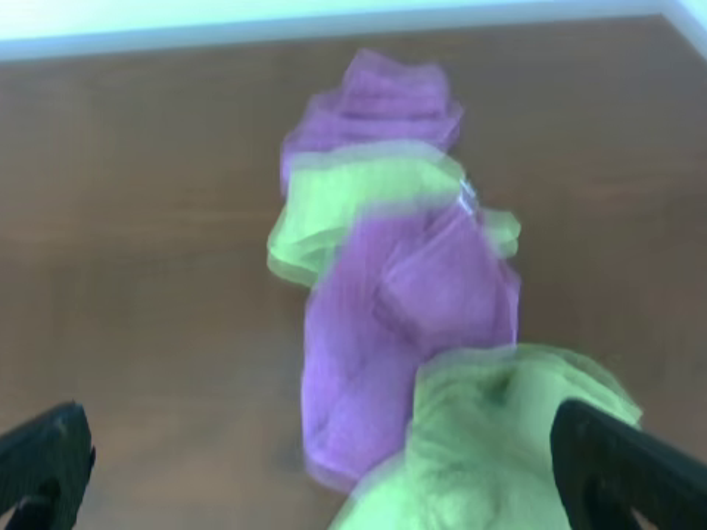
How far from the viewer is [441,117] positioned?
476 mm

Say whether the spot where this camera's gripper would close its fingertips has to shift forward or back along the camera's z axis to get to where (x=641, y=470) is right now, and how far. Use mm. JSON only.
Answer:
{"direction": "back", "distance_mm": 21}

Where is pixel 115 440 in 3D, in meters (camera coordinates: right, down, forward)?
(-0.181, 0.134, 0.349)

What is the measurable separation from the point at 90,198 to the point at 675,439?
56.2cm

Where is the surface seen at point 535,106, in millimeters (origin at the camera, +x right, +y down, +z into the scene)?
(213, -187, 581)

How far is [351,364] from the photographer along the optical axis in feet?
1.242

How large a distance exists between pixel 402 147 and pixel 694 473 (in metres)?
0.425

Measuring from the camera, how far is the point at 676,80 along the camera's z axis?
2.031ft

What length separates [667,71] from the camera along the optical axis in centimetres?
62.9

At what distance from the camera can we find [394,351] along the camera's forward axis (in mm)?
367

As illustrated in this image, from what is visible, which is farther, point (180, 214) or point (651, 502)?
point (180, 214)

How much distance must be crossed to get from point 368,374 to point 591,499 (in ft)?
0.914

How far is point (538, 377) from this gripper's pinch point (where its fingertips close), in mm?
280

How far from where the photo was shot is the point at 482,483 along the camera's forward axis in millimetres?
302

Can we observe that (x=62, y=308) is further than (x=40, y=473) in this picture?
Yes

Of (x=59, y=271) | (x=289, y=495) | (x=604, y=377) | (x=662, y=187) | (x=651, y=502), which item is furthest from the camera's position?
(x=662, y=187)

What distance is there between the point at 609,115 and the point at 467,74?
6.72 inches

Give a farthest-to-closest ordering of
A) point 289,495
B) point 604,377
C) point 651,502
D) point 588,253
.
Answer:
point 588,253, point 604,377, point 289,495, point 651,502

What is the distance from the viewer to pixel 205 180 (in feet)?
1.638

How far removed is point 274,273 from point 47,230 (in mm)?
239

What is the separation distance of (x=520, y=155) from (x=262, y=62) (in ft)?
1.130

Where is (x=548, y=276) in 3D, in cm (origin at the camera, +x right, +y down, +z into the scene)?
(17.5, 1.0, 44.9)

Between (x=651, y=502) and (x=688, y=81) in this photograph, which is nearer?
(x=651, y=502)

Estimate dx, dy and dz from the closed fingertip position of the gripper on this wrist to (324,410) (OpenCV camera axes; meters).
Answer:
(-0.014, 0.074, 0.264)

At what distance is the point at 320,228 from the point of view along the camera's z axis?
0.397 meters

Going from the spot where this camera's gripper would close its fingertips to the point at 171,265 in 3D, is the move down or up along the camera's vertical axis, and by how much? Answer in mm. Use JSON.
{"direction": "up", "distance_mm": 34}

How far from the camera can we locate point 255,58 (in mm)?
624
